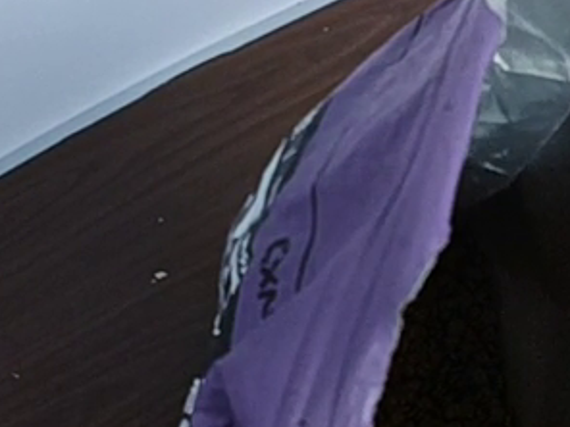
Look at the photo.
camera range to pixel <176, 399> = 0.401 m
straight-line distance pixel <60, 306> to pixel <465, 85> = 0.410 m
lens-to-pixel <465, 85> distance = 0.097 m
